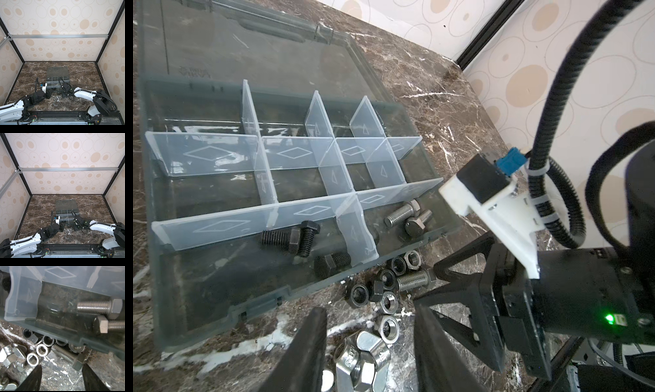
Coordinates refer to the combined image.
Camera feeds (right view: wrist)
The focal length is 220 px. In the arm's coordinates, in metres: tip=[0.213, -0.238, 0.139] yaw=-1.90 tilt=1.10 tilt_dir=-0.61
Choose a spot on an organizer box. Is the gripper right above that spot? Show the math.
Organizer box: pixel (160, 271)
Where the gripper would land: (294, 334)
Offset right in the image: about -0.097 m
Offset up in the image: about 0.029 m
Image right, in the arm's axes = (cos(yaw), sin(yaw)) = (cos(-1.90), sin(-1.90)) = (-0.323, -0.946)
Image up, in the arm's axes = (-sin(yaw), cos(yaw)) = (0.946, -0.323)
Move = offset right * image right + offset up * image up = -0.097 * (-0.323, -0.946) + 0.029 * (0.946, -0.323) = (0.059, 0.082) m
New position = tip + move = (0.213, -0.238) + (0.059, 0.082) = (0.272, -0.156) m
Distance to move = sqrt(0.059^2 + 0.082^2) = 0.101 m
Lined up (within 0.02 m)? 0.101 >= 0.02, so no
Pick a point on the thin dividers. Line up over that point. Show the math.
Thin dividers: pixel (208, 154)
Where the gripper would land: (294, 334)
Offset right in the image: about -0.102 m
Offset up in the image: about 0.123 m
Image right, in the arm's axes = (cos(yaw), sin(yaw)) = (cos(-1.90), sin(-1.90)) = (-0.323, -0.946)
Image up, in the arm's axes = (-sin(yaw), cos(yaw)) = (0.946, -0.323)
Move = offset right * image right + offset up * image up = -0.102 * (-0.323, -0.946) + 0.123 * (0.946, -0.323) = (0.149, 0.057) m
New position = tip + move = (0.213, -0.238) + (0.149, 0.057) = (0.362, -0.181) m
Distance to move = sqrt(0.149^2 + 0.057^2) = 0.160 m
Lined up to begin with (within 0.02 m)? 0.160 >= 0.02, so no
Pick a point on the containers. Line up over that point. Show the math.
Containers: pixel (296, 180)
Where the gripper would land: (294, 334)
Offset right in the image: about -0.024 m
Offset up in the image: about 0.143 m
Image right, in the arm's axes = (cos(yaw), sin(yaw)) = (cos(-1.90), sin(-1.90)) = (-0.323, -0.946)
Image up, in the arm's axes = (-sin(yaw), cos(yaw)) = (0.946, -0.323)
Move = offset right * image right + offset up * image up = -0.024 * (-0.323, -0.946) + 0.143 * (0.946, -0.323) = (0.143, -0.023) m
New position = tip + move = (0.213, -0.238) + (0.143, -0.023) = (0.356, -0.261) m
Distance to move = sqrt(0.143^2 + (-0.023)^2) = 0.145 m
Lined up to begin with (within 0.02 m)? 0.145 >= 0.02, so no
